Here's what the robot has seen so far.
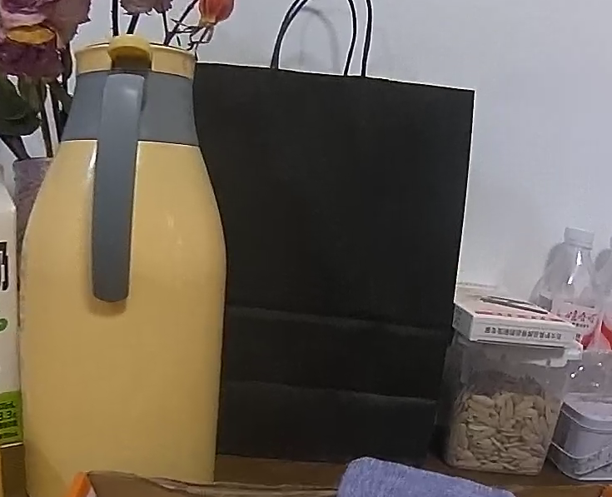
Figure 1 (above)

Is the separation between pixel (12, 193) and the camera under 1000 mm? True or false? True.
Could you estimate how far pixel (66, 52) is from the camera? It's 415 mm away.
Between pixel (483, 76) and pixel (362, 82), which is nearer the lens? Pretty sure it's pixel (362, 82).
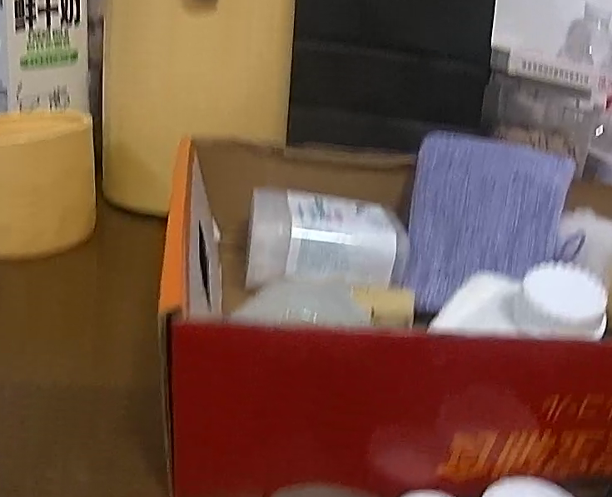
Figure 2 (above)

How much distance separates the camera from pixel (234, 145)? The depth is 367 mm.
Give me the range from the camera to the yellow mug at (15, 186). Roughly 337 mm from the viewpoint.
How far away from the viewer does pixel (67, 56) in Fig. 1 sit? I'd estimate 418 mm.
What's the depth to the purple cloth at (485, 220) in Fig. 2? About 316 mm from the camera.
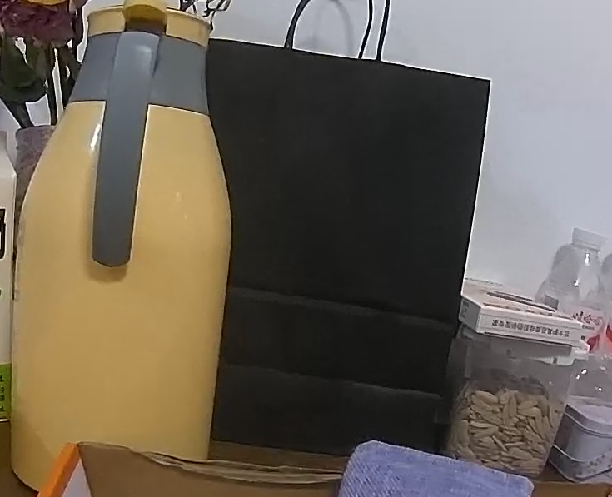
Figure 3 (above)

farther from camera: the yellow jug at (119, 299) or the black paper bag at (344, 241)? The black paper bag, I'd say.
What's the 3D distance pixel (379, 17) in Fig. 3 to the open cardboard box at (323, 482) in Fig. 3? Estimated: 455 mm.
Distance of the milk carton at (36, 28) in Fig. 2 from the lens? Approximately 452 mm.
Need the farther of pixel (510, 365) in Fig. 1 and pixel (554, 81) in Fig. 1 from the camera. Pixel (554, 81) in Fig. 1, I'd say.
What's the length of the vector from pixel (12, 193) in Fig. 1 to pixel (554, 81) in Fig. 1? It's about 544 mm.
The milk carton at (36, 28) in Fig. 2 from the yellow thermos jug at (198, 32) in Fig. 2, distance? Best guess: 164 mm.
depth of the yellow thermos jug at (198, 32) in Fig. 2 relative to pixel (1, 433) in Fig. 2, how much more The yellow thermos jug at (198, 32) in Fig. 2 sits 180 mm further back.
